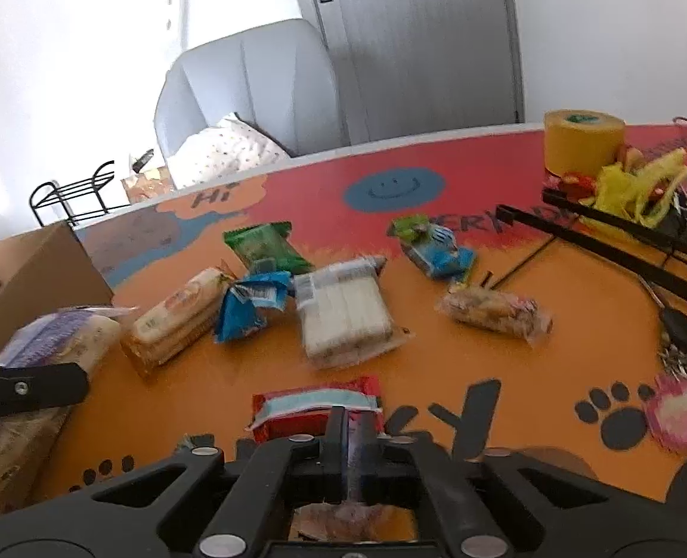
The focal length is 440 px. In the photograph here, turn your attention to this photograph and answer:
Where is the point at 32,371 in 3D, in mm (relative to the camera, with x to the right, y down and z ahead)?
(-118, 32, 136)

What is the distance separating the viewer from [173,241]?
438mm

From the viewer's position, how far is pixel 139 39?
5.474 feet

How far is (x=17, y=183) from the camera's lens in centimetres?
212.7

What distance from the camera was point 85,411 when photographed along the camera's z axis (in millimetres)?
267

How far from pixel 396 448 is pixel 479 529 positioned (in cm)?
3.9

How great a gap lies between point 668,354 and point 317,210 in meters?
0.315

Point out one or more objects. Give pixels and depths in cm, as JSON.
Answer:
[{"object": "thin purplish wrapper", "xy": [353, 481], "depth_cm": 9.0}]

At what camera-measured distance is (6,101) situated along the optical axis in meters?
1.807

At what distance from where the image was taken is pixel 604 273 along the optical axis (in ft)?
0.855

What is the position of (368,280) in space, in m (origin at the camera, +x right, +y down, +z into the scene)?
(0.015, 0.001, 0.270)

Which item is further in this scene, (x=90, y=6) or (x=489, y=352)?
(x=90, y=6)

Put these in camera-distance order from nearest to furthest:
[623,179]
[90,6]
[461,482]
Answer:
1. [461,482]
2. [623,179]
3. [90,6]

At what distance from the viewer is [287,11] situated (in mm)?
1619

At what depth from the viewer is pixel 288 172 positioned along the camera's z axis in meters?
0.508

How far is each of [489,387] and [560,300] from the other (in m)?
0.081

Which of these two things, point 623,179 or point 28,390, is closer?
point 28,390

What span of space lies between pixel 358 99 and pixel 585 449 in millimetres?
1887
